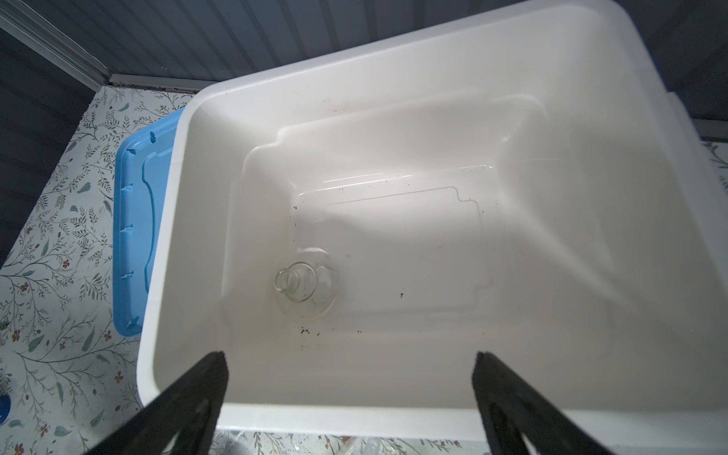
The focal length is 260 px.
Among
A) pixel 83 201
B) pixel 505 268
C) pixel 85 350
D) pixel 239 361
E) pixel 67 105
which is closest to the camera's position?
pixel 239 361

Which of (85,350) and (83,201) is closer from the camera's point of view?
(85,350)

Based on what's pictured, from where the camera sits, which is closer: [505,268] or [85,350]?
[505,268]

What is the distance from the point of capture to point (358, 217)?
33.9cm

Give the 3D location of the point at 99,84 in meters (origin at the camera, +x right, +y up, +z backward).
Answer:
(-0.571, 0.293, -0.580)

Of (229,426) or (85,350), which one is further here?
(85,350)

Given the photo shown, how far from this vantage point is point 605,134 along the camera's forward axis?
0.17 meters

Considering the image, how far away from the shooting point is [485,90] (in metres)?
0.23

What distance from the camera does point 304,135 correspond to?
0.905 ft

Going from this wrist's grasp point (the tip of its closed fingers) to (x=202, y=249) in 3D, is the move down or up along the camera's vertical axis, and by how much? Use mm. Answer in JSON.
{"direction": "up", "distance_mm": 30}

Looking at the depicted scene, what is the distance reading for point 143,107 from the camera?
1.651 feet

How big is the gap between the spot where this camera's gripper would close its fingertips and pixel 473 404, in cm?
8.2

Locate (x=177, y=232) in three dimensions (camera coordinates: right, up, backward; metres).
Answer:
(-0.129, -0.007, -0.191)

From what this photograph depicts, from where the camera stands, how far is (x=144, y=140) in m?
0.47

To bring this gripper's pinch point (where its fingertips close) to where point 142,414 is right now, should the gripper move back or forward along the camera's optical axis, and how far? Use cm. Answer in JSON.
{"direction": "back", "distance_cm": 3.1}

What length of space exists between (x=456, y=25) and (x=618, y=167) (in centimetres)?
14.0

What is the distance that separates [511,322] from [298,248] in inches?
10.33

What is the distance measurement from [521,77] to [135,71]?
72.9cm

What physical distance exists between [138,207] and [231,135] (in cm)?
30.8

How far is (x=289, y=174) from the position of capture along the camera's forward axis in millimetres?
333

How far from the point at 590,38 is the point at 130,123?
68.2cm

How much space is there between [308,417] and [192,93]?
55.7 cm

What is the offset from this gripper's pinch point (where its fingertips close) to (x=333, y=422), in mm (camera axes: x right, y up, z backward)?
(-8, -47, -39)

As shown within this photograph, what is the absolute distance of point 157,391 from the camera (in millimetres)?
158

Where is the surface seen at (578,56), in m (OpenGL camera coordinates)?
(0.168, 0.113, -0.187)

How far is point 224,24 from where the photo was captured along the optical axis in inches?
14.74

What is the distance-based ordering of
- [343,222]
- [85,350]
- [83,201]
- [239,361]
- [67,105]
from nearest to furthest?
1. [239,361]
2. [343,222]
3. [85,350]
4. [83,201]
5. [67,105]
